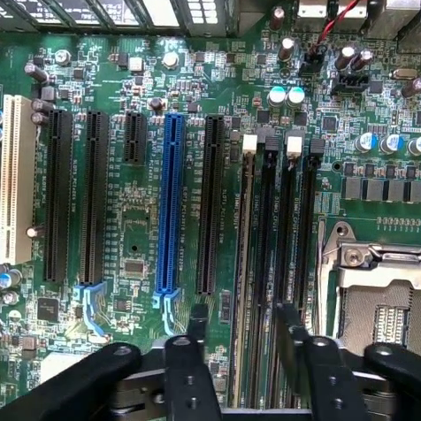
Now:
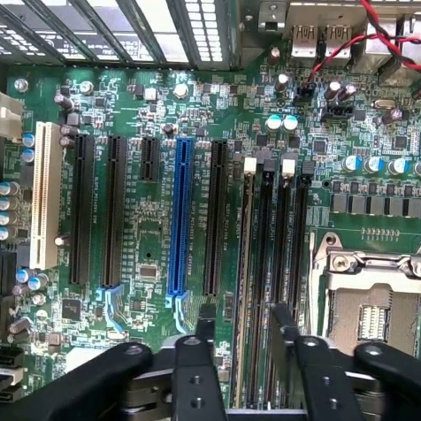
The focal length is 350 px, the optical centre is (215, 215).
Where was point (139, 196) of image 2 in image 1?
[123, 181]
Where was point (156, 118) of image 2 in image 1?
[143, 91]
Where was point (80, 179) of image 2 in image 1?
[55, 161]
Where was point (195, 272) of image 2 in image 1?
[187, 268]
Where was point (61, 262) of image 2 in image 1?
[36, 256]
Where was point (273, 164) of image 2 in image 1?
[277, 142]
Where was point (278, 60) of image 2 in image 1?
[282, 23]
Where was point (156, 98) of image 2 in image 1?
[142, 69]
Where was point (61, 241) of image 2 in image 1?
[34, 233]
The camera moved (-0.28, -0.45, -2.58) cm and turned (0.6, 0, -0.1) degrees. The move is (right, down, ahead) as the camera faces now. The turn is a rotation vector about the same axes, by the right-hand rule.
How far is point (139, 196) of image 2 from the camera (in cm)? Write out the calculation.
Same point in image 1: (123, 181)
Lens distortion: small
Corrected for the turn = (123, 181) rotated by (-0.6, 0, 0.1) degrees = (123, 185)
Disparity in x = 123 − 139 = -16 px
Pixels from centre = 123 − 215 = -92 px
Depth = (focal length × move right − pixels from centre × move ahead) ÷ disparity = (350 × (-0.28) − (-92) × (-2.58)) ÷ (-16) = (-98 − 237.36) ÷ (-16) = -335.36 ÷ (-16) = 21.0 cm
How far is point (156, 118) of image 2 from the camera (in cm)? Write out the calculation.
Same point in image 1: (143, 91)
Lens distortion: small
Corrected for the turn = (143, 91) rotated by (-0.6, 0, 0.1) degrees = (143, 95)
Disparity in y = 95 − 118 = -23 px
Pixels from centre = 95 − 215 = -120 px
Depth = (focal length × move down − pixels from centre × move ahead) ÷ disparity = (350 × (-0.45) − (-120) × (-2.58)) ÷ (-23) = (-157.5 − 309.6) ÷ (-23) = -467.1 ÷ (-23) = 20.3 cm
